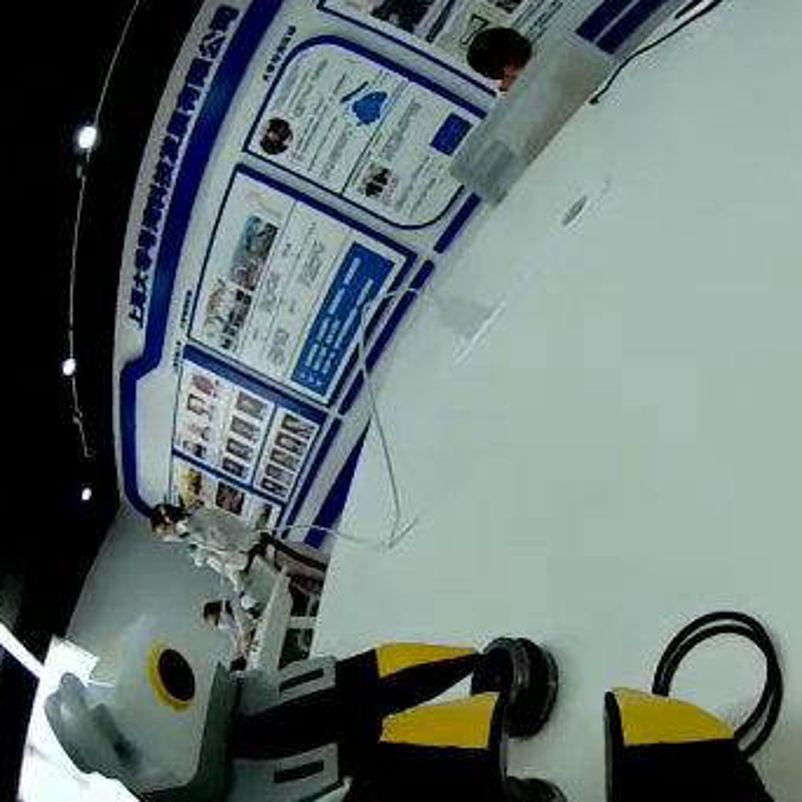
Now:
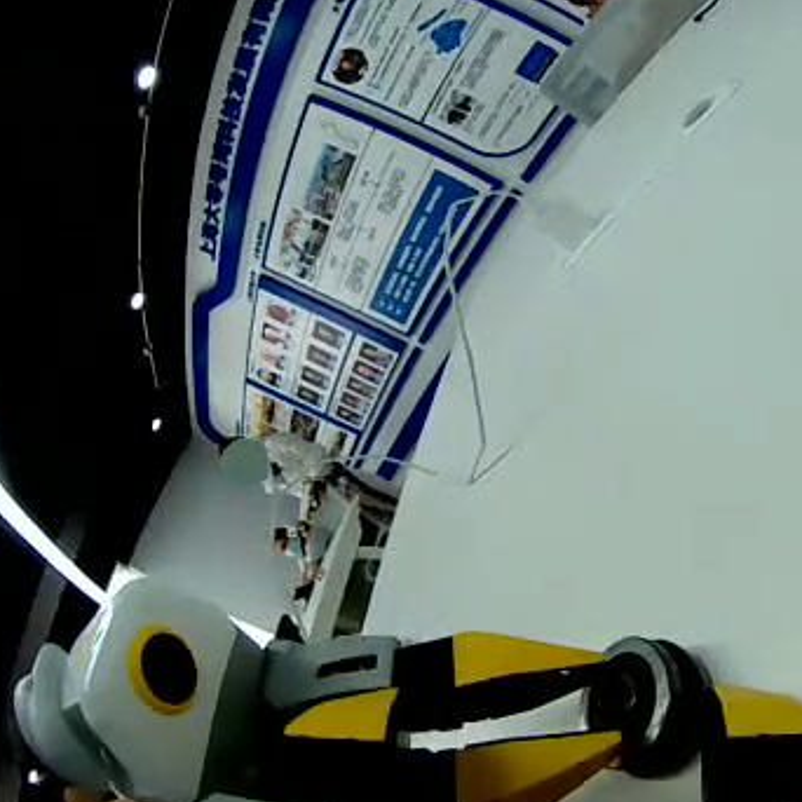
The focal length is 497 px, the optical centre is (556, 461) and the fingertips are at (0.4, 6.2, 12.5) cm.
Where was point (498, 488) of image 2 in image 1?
[414, 550]
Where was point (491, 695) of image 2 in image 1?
[405, 688]
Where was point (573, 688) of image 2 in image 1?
[462, 676]
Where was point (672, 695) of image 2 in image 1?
[525, 671]
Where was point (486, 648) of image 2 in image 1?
[400, 653]
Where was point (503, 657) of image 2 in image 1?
[411, 658]
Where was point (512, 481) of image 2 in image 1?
[425, 544]
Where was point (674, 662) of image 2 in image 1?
[526, 652]
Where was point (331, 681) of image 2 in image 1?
[292, 690]
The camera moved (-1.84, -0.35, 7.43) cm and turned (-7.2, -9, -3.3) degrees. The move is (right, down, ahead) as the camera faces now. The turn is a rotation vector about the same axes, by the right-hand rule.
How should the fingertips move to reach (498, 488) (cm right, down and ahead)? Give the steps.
Match in image 1: (414, 550)
Lens distortion: too large to triangulate
Depth by eye: about 38.1 cm
Right of the camera = (x - centre x) * depth / focal length = (498 - 556) * 38.1 / 497 = -4.4 cm
Down from the camera = (y - centre y) * depth / focal length = (488 - 461) * 38.1 / 497 = 2.1 cm
From the fingertips = (right, down, depth) - fingertips = (-4.4, 2.1, 38.1) - (0.4, 6.2, 12.5) = (-4.8, -4.1, 25.6) cm
Between the fingers? no
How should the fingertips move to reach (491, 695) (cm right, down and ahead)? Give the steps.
Match in image 1: (405, 688)
Lens distortion: too large to triangulate
Depth by eye: about 14.4 cm
Right of the camera: about -2.1 cm
Down from the camera: about 7.4 cm
From the fingertips = (right, down, depth) - fingertips = (-2.1, 7.4, 14.4) - (0.4, 6.2, 12.5) = (-2.5, 1.2, 1.9) cm
Between the fingers? no
